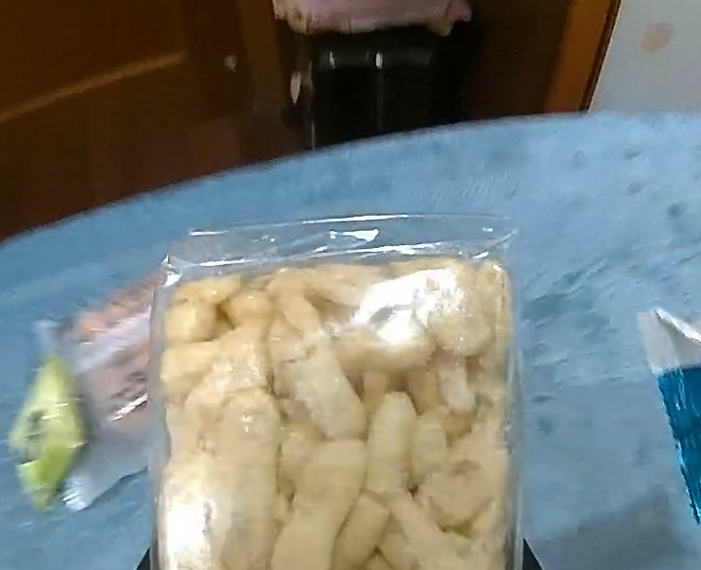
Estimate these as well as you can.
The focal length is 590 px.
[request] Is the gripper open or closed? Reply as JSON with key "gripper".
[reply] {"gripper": "open"}
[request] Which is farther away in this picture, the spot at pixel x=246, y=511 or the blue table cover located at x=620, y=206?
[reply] blue table cover located at x=620, y=206
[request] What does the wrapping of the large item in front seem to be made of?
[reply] It seems to be made of clear plastic.
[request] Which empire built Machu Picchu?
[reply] Machu Picchu was built by the Inca Empire.
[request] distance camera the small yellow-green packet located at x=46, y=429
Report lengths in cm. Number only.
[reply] 24.7
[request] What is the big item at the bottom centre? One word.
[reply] Snacks
